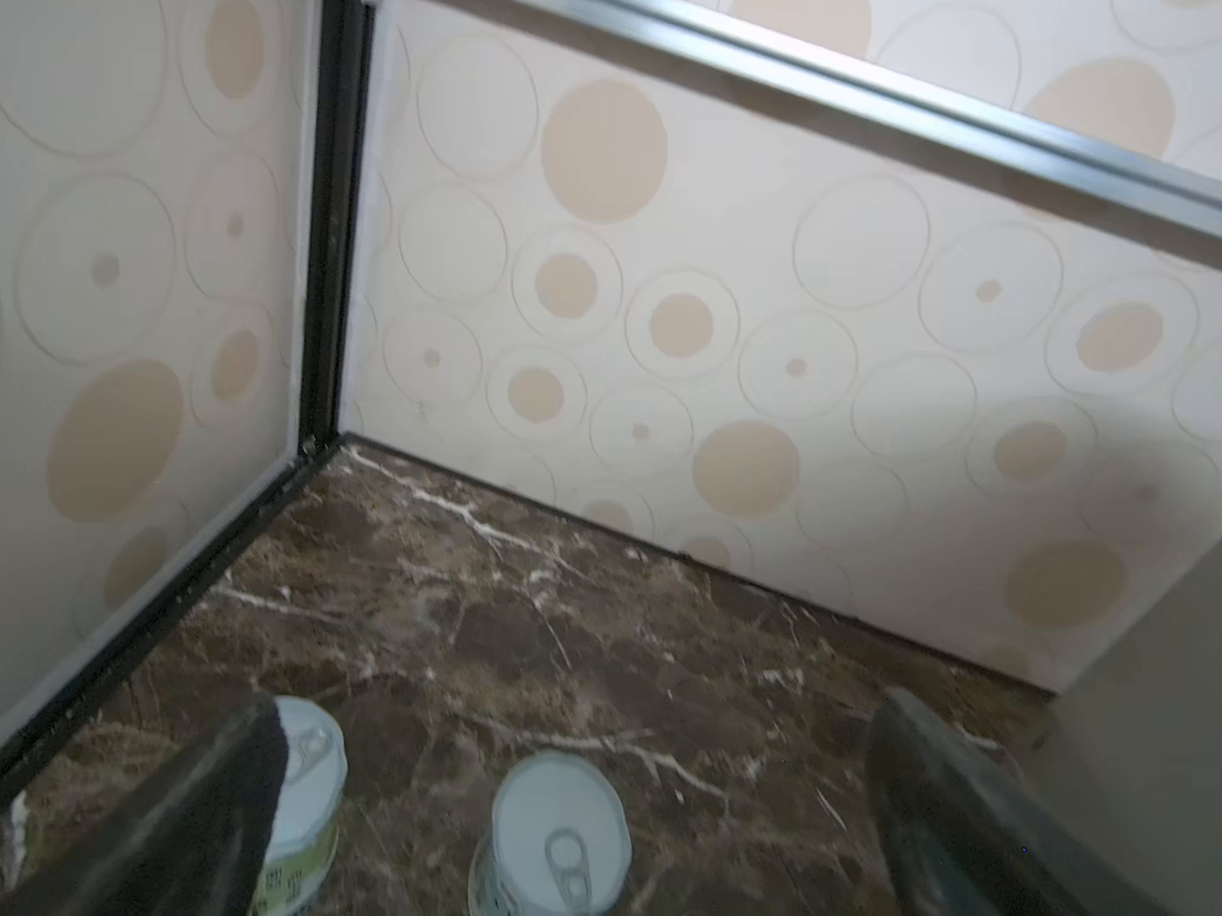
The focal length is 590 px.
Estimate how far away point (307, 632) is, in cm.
42.0
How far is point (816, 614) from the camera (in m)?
0.595
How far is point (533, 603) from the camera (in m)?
0.499
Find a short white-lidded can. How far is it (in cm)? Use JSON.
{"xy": [552, 859], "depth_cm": 29.3}
